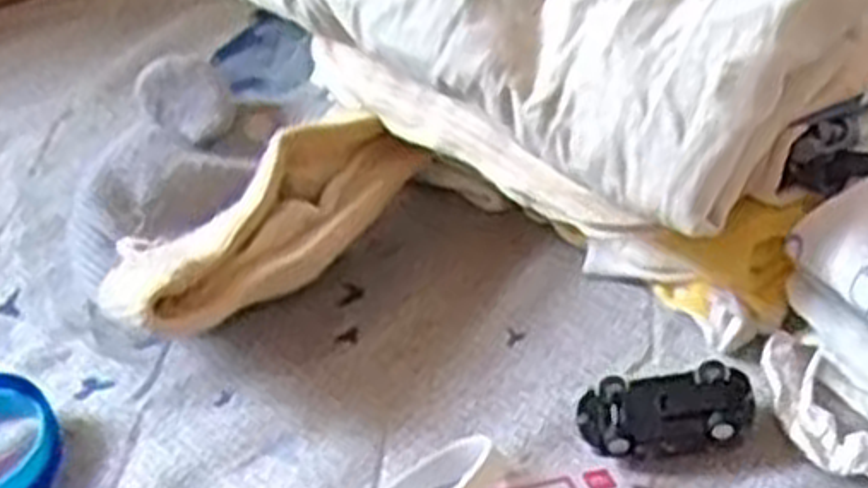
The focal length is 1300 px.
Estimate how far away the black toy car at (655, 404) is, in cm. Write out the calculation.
Endpoints: (576, 427), (755, 398)
Actual size ≈ 6.9 cm
Size in the image = √((755 − 576)² + (427 − 398)²) = 181 px
Depth = focal length × actual size / size in the image = 1300 × 6.9 / 181 = 49.6 cm
